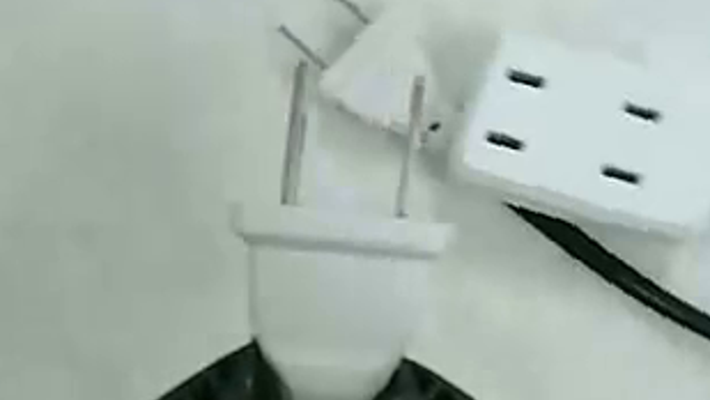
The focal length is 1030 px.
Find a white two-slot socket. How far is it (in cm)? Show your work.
Position in the image: (575, 134)
Opposite edges: (590, 220), (638, 64)
Span in the image = √((638 - 590)² + (220 - 64)²) = 163 px
True span ≈ 3.0 cm
Distance from the camera = focal length × true span / span in the image = 1030 × 3.0 / 163 = 19.0 cm
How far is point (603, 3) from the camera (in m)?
0.210
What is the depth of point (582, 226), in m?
0.210
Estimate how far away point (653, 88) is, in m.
0.187
